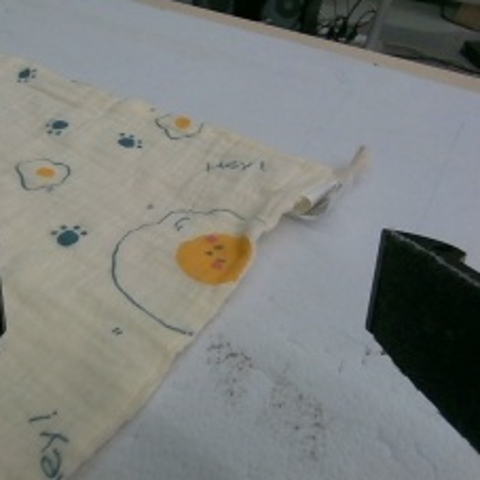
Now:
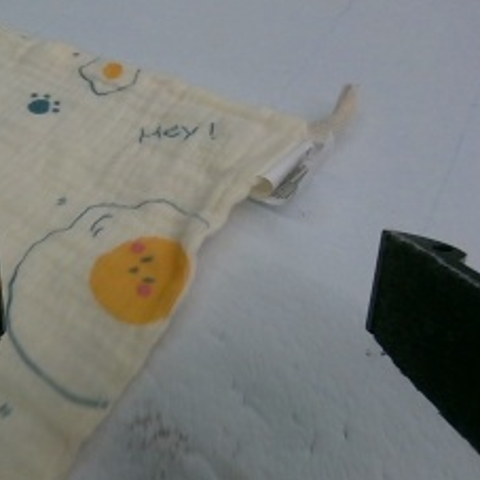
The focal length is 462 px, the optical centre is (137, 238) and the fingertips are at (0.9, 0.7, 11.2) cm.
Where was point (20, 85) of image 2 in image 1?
[110, 127]
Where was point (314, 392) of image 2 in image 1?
[339, 335]
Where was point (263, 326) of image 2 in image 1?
[303, 294]
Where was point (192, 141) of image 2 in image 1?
[248, 171]
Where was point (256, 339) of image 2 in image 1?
[299, 301]
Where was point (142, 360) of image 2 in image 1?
[217, 308]
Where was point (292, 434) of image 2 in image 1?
[325, 360]
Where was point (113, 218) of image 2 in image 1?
[190, 220]
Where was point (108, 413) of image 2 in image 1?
[194, 339]
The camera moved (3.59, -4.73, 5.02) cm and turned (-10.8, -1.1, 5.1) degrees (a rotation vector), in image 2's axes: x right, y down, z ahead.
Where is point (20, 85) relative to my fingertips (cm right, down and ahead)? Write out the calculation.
Same point in image 1: (110, 127)
Lens distortion: small
With the camera's turn undone = (110, 127) rotated by (10.8, 1.1, -5.1) degrees = (103, 32)
Disparity in x = 103 - 20 = 83 px
Pixels from centre = 103 - 137 = -34 px
Depth = (focal length × move right - pixels from centre × move ahead) / disparity = (462 × 3.59 - (-34) × 5.02) / 83 = (1658.58 - (-170.68)) / 83 = 1829.26 / 83 = 22.0 cm
Right of the camera = (x - centre x) × depth / focal length = (20 - 137) × 22.0 / 462 = -5.6 cm
Down from the camera = (y - centre y) × depth / focal length = (85 - 238) × 22.0 / 462 = -7.3 cm
From the fingertips = (right, down, depth) - fingertips = (-5.6, -7.3, 22.0) - (0.9, 0.7, 11.2) = (-6.5, -8.0, 10.8) cm
Between the fingers? no
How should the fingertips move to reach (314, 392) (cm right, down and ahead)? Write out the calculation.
Same point in image 1: (339, 335)
Lens distortion: small
With the camera's turn undone = (339, 335) rotated by (10.8, 1.1, -5.1) degrees = (350, 229)
Disparity in y = 229 - 392 = -163 px
Pixels from centre = 229 - 238 = -9 px
Depth = (focal length × move down - pixels from centre × move ahead) / disparity = (462 × (-4.73) - (-9) × 5.02) / (-163) = (-2185.26 - (-45.18)) / (-163) = -2140.08 / (-163) = 13.1 cm
Right of the camera = (x - centre x) × depth / focal length = (314 - 137) × 13.1 / 462 = 5.0 cm
Down from the camera = (y - centre y) × depth / focal length = (392 - 238) × 13.1 / 462 = 4.4 cm
From the fingertips = (right, down, depth) - fingertips = (5.0, 4.4, 13.1) - (0.9, 0.7, 11.2) = (4.1, 3.7, 1.9) cm
Between the fingers? no
